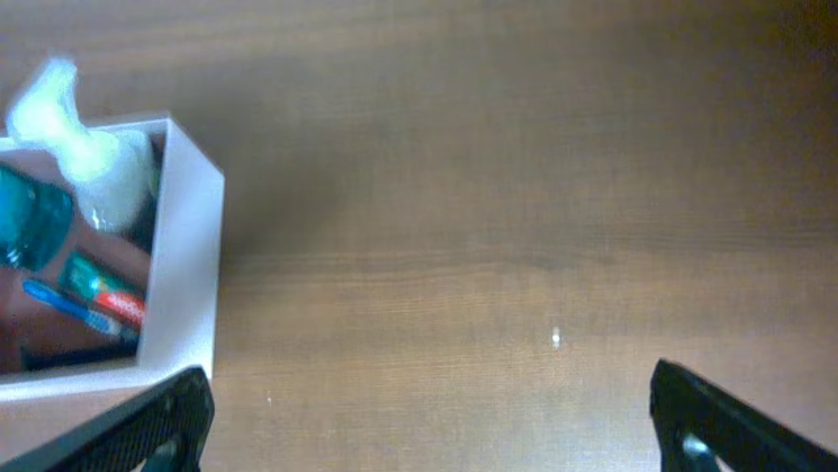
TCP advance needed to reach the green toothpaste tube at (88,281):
0.244 m
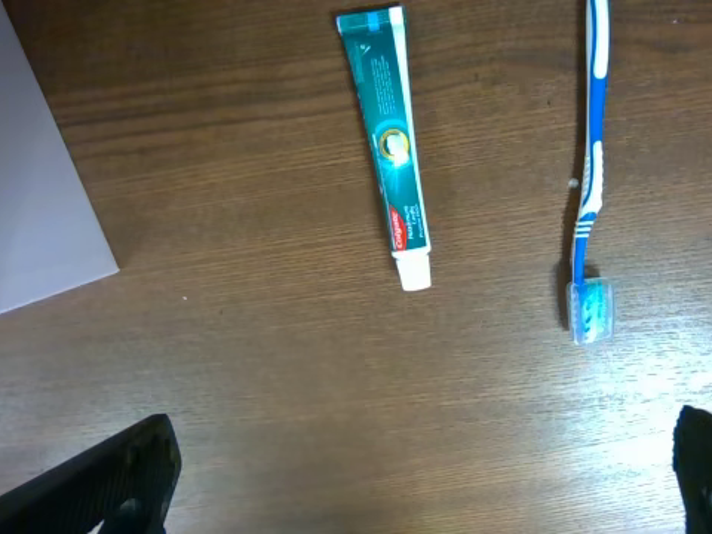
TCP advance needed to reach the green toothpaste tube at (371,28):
0.202 m
